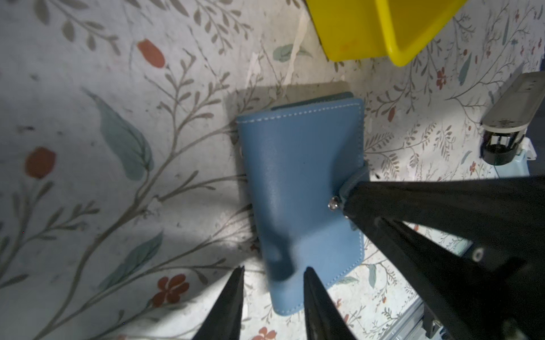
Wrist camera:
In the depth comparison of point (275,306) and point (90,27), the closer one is point (90,27).
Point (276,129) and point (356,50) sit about 52 millimeters from each other.
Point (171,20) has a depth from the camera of 71 millimeters.
